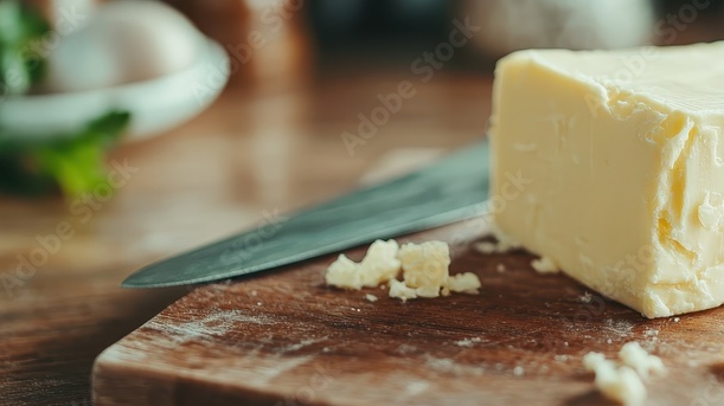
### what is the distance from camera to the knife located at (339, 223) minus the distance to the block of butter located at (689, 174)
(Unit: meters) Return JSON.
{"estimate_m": 0.069}

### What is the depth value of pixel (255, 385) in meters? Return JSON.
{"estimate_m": 0.381}

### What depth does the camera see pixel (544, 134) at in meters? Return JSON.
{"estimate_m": 0.460}

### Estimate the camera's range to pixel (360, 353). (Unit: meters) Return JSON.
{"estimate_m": 0.402}

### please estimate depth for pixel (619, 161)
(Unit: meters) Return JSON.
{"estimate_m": 0.428}

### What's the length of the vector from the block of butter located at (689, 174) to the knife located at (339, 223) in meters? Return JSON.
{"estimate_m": 0.120}

